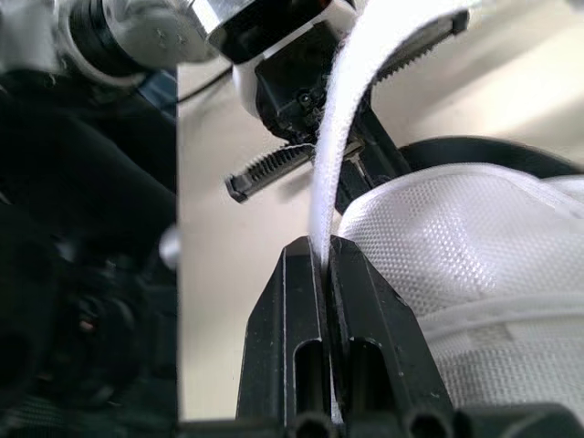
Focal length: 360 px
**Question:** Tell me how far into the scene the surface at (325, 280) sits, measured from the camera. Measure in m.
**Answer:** 0.090

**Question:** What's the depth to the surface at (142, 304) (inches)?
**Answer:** 12.4

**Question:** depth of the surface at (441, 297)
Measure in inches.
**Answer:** 3.5

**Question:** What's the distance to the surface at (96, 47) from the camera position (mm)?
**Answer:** 216

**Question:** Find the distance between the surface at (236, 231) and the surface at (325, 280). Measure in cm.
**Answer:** 16.0

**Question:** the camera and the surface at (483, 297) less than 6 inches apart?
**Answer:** yes

